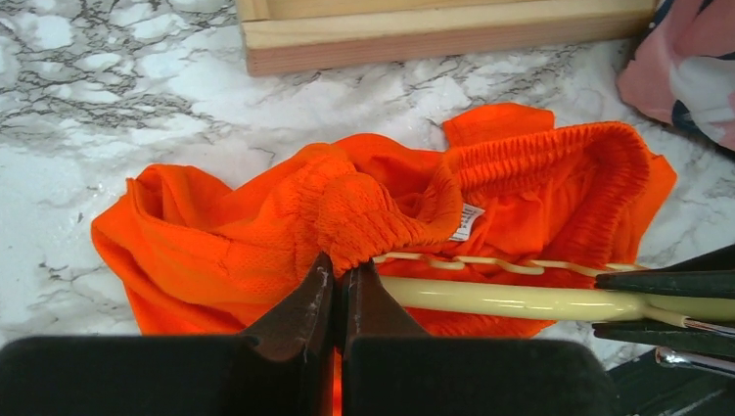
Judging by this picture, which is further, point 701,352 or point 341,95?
point 341,95

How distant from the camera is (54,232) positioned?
25.9cm

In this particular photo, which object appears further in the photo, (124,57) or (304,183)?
(124,57)

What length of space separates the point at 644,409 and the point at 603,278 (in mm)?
305

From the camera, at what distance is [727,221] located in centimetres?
39.6

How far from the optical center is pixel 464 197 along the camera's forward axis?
0.864 ft

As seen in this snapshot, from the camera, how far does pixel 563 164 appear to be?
266 millimetres

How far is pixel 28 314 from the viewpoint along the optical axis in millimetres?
255

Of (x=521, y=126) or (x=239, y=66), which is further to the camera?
(x=521, y=126)

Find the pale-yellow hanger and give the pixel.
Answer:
(526, 300)

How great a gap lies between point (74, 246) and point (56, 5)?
0.495 feet

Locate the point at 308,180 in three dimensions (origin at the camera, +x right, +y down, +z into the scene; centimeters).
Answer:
(-2.1, -1.0, 15.5)

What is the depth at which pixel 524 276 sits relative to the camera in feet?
0.665

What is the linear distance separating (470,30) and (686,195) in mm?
269

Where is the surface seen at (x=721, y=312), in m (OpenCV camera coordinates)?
(0.112, 0.033, 0.132)

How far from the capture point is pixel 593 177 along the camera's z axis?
28.0 centimetres

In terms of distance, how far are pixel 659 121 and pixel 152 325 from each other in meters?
0.430

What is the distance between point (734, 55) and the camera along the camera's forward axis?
0.982 feet
